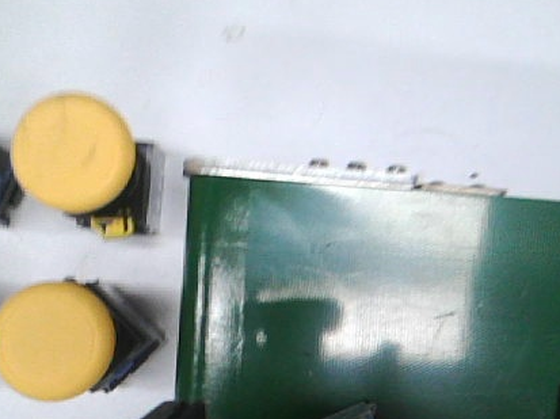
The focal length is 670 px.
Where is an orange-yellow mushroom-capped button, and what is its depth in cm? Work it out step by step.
Position in the image: (72, 148)
Endpoints: (47, 204), (99, 100)
Size in the image = sqrt((99 - 47)^2 + (204 - 100)^2) = 116 px
True size: about 3.8 cm
Distance from the camera = focal length * true size / size in the image = 670 * 3.8 / 116 = 21.9 cm
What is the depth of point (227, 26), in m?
0.298
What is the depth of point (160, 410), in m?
0.108
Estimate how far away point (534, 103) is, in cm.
31.5
